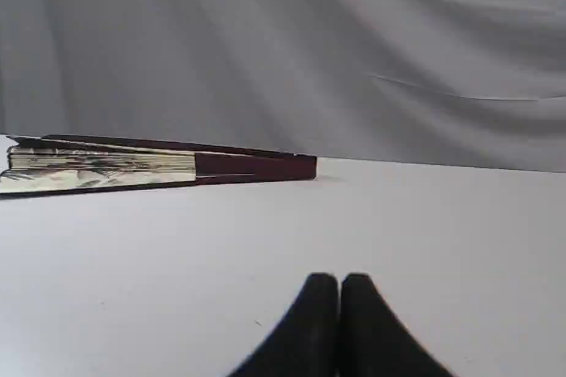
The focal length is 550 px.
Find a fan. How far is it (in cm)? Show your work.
Location: (144, 165)
Edge pixels: (7, 167), (305, 155)
Size in pixels = √((305 − 7)² + (167 − 155)²) = 298 px
Real size ≈ 32.4 cm
Distance = focal length × real size ÷ size in pixels = 550 × 32.4 ÷ 298 = 59.8 cm
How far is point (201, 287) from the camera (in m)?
0.444
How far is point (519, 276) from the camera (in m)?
0.487
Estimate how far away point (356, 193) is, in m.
0.601
